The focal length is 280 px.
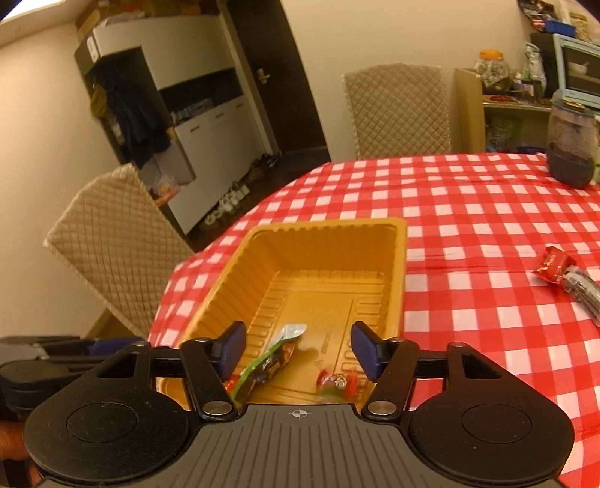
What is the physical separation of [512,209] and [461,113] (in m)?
0.980

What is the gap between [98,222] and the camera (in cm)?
71.3

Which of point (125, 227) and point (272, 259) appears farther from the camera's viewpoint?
point (125, 227)

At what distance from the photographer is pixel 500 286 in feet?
0.883

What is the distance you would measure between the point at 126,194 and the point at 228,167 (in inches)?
74.71

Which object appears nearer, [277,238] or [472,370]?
[472,370]

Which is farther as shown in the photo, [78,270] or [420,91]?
[420,91]

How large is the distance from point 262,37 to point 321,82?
2002mm

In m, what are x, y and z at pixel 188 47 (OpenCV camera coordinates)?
(-1.025, -1.965, 1.897)

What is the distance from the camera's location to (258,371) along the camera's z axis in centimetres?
26.1

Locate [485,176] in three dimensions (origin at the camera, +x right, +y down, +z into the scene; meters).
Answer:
(0.370, -0.163, 0.452)

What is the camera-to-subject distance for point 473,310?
26.3cm

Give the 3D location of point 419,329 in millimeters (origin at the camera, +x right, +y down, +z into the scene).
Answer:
(128, 74, 273)

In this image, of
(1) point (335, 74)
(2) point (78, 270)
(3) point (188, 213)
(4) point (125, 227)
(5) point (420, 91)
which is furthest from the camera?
(3) point (188, 213)

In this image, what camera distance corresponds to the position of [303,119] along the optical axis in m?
2.910

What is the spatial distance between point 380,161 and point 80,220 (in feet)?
2.830

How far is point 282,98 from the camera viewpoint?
111.00 inches

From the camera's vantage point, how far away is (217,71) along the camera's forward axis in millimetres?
2305

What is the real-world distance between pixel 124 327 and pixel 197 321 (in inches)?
73.79

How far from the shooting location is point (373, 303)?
0.317m

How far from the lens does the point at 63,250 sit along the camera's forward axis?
23.26 inches

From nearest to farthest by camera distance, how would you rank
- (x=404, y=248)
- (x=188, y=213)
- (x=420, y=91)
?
(x=404, y=248), (x=420, y=91), (x=188, y=213)

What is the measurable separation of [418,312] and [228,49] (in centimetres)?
330.6
